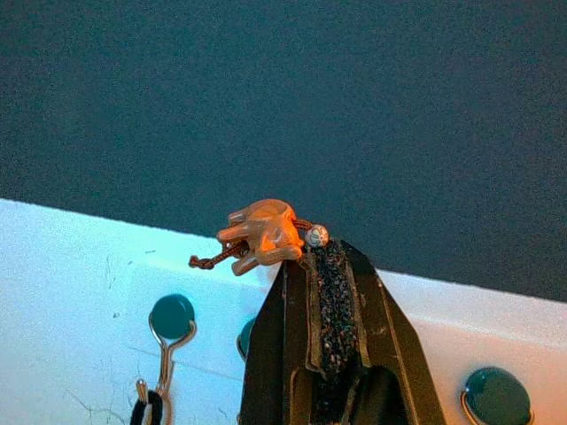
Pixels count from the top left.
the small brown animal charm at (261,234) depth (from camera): 101 millimeters.
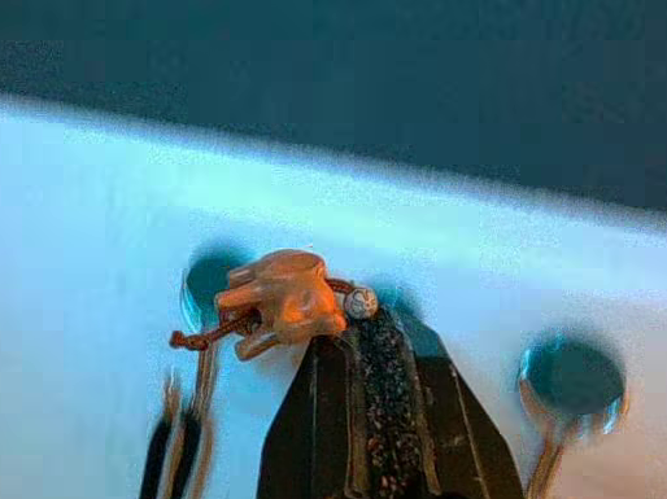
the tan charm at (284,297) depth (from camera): 99 millimeters.
